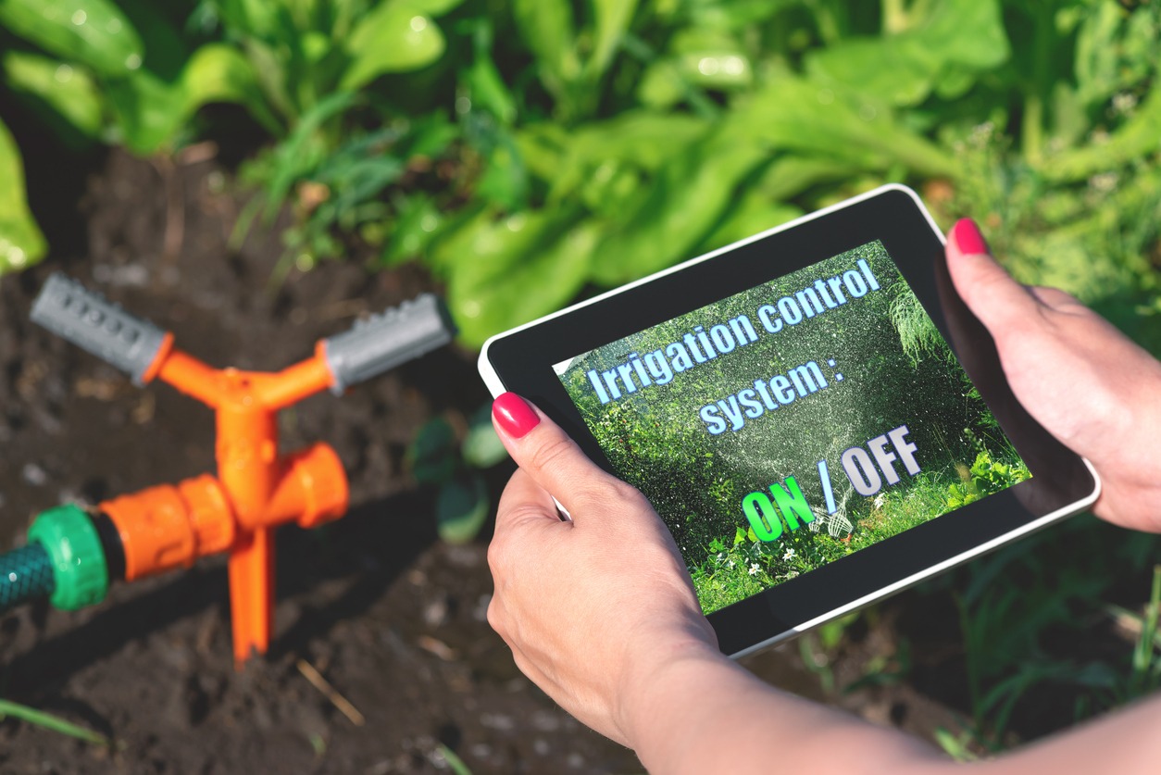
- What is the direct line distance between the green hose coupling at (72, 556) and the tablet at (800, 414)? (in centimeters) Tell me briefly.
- Looks like 33.3 cm.
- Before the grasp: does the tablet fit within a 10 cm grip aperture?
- no
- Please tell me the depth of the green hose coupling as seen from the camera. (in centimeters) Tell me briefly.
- Depth: 72.3 cm.
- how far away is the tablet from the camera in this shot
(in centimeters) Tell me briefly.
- Roughly 69.1 cm.
